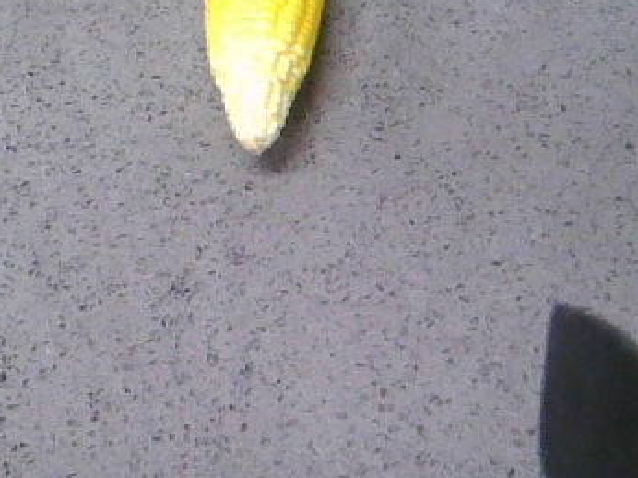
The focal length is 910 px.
In camera coordinates, the spot at pixel (238, 176) has a depth of 32.1 centimetres.
The spot at pixel (395, 69) and the spot at pixel (47, 242) differ in depth, and the closer of them is the spot at pixel (47, 242).
The image puts the spot at pixel (454, 128) at a depth of 33.7 centimetres.
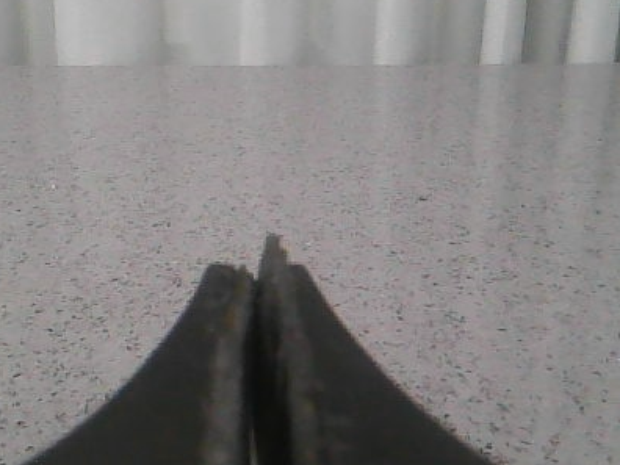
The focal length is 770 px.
In camera coordinates, the spot at pixel (207, 457) has a depth of 7.0 centimetres.
The spot at pixel (544, 423) and the spot at pixel (558, 63) differ in depth, and the closer of them is the spot at pixel (544, 423).
The image puts the spot at pixel (343, 412) at a depth of 8.0 centimetres.
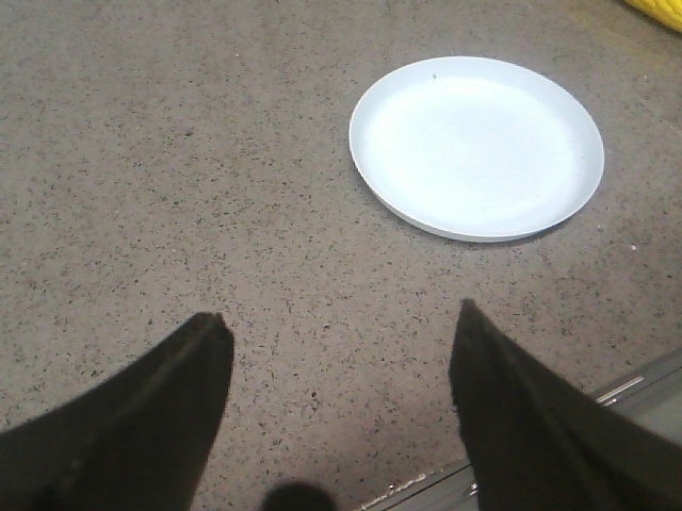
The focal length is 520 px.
In camera coordinates, the spot at pixel (237, 422) has a depth of 28.7 centimetres.
The spot at pixel (532, 437) and the spot at pixel (489, 125) differ in depth, and the closer of them is the spot at pixel (532, 437).
The image puts the spot at pixel (200, 212) at a depth of 37.0 centimetres.
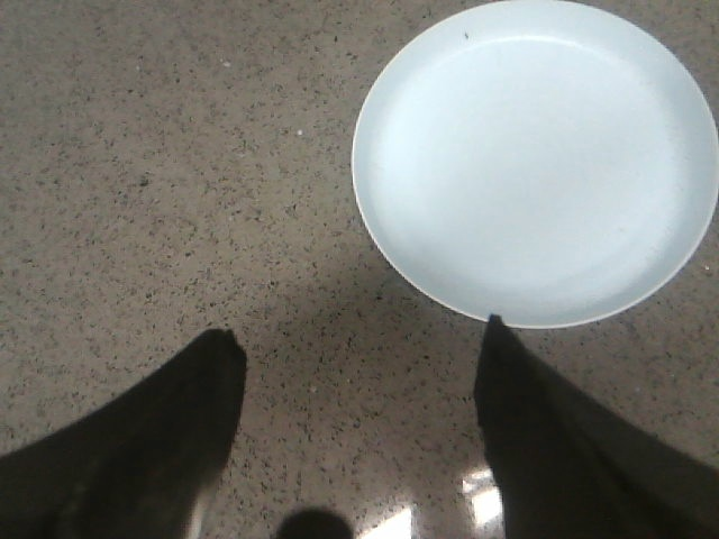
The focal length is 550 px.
In camera coordinates, the spot at pixel (522, 437) has a depth of 9.4 centimetres.
The spot at pixel (224, 338) and the spot at pixel (127, 512) differ in depth, and the closer of them is the spot at pixel (127, 512).
The image puts the spot at pixel (137, 49) at a depth of 35.5 centimetres.
